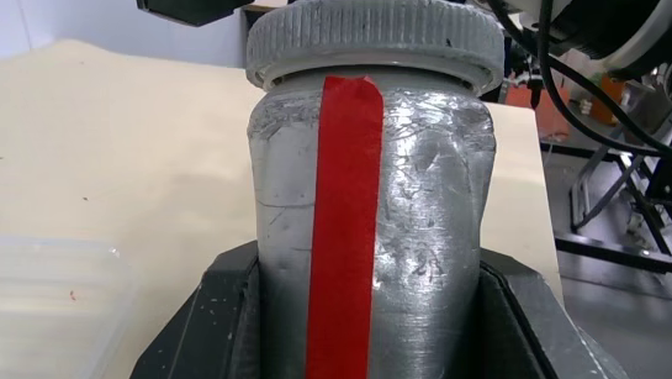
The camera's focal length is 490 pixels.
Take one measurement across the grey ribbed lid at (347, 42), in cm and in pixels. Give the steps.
True span ≈ 4.4 cm
Edges: (249, 39), (504, 47)
Apparent span = √((504 - 249)² + (47 - 39)²) = 255 px
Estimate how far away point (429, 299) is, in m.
0.072
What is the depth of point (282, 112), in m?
0.079
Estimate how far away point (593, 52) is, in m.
0.267
